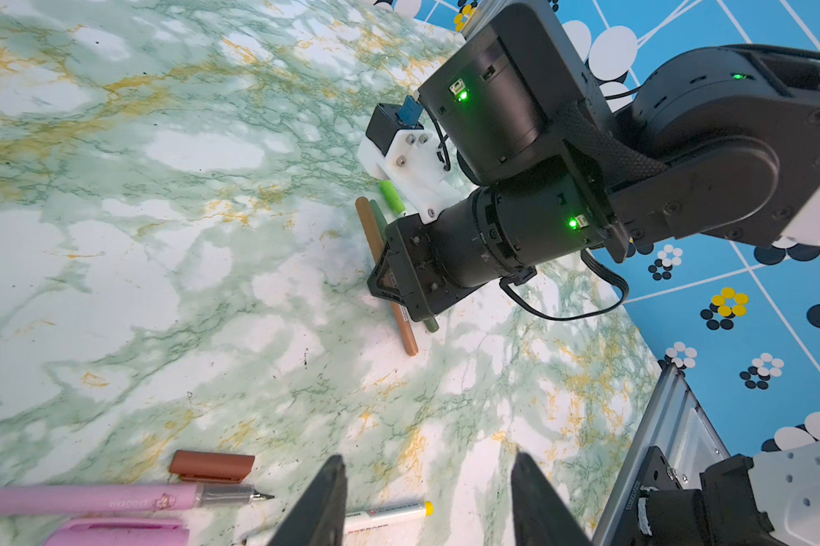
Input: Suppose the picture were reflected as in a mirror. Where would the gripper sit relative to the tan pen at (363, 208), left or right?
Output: Left
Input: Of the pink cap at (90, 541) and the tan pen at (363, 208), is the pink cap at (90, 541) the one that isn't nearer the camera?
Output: No
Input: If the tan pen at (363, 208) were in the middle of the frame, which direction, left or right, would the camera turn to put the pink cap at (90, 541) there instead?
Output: Left
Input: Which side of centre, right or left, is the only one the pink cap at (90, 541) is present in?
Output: Left
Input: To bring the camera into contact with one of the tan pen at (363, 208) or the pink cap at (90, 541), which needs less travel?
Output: The pink cap
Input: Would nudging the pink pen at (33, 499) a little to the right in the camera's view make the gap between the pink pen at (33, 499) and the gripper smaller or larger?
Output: Smaller
